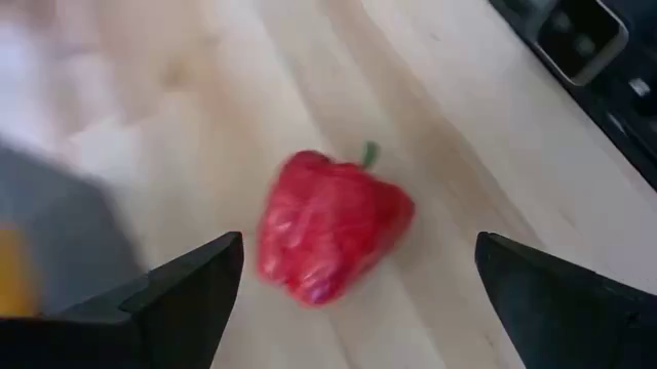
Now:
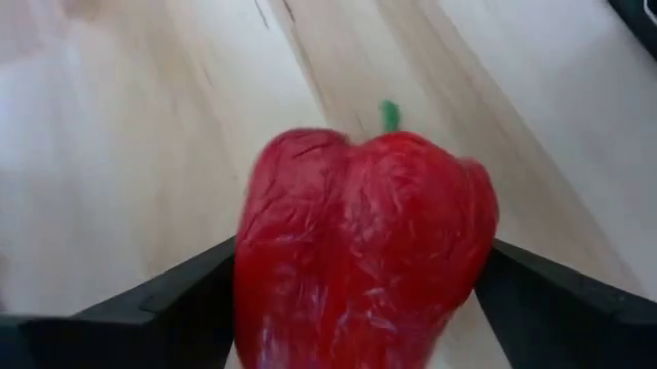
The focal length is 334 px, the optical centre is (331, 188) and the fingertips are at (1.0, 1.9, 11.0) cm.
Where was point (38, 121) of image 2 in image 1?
[149, 156]
